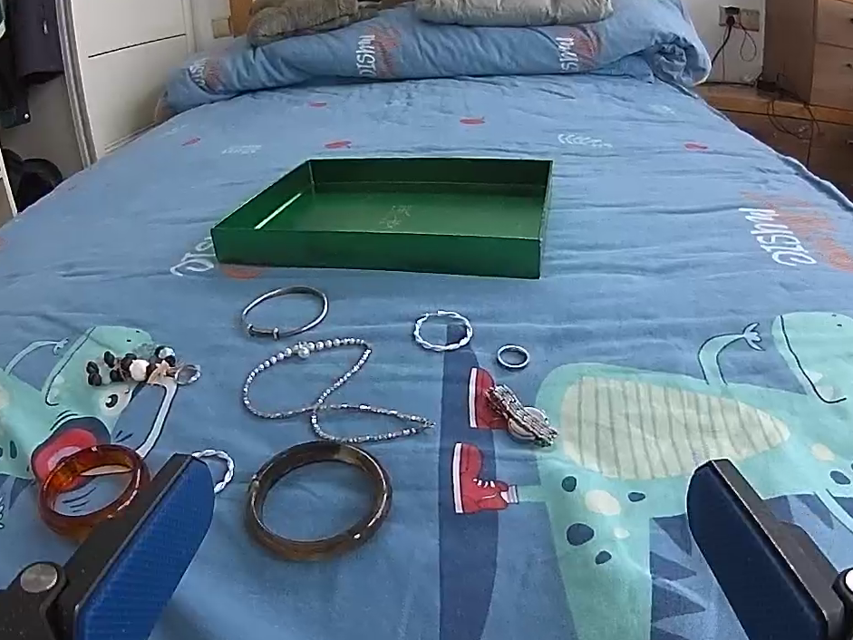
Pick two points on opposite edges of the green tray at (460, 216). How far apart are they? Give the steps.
Physical size ≈ 31.1 cm
Edges: (243, 204), (545, 219)
Apparent size = √((545 - 243)² + (219 - 204)²) = 302 px
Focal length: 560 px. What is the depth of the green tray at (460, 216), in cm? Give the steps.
Depth = focal length × physical size / apparent size = 560 × 31.1 / 302 = 57.7 cm
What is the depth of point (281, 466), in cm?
28.5
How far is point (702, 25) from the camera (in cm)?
175.5
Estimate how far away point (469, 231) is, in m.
0.528
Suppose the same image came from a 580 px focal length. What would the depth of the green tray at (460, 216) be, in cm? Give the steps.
Depth = focal length × physical size / apparent size = 580 × 31.1 / 302 = 59.7 cm
